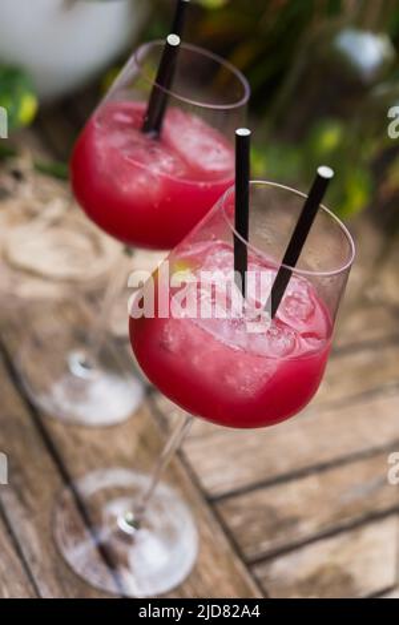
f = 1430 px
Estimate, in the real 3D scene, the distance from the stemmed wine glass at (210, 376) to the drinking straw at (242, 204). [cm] Approximately 8.1 cm.
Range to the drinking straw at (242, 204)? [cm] Approximately 62.5 cm.
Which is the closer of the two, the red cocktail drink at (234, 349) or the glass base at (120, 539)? The red cocktail drink.
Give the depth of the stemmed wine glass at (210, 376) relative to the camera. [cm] Approximately 64.6 cm.
